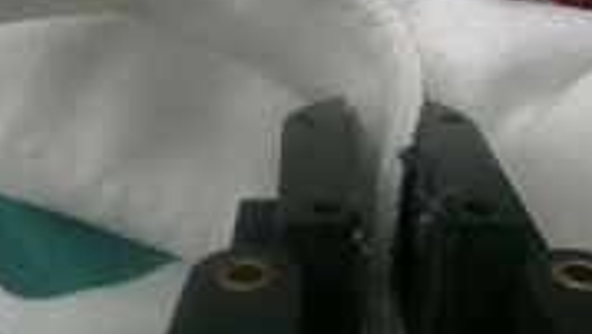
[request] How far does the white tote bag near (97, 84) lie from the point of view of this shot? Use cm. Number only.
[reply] 9.9
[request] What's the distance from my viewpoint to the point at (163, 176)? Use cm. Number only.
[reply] 10.8
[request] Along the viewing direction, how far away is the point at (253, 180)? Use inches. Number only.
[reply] 4.4
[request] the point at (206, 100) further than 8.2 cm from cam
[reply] yes
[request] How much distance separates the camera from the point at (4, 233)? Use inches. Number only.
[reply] 4.6
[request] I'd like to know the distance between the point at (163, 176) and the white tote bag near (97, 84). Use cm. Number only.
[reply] 1.7
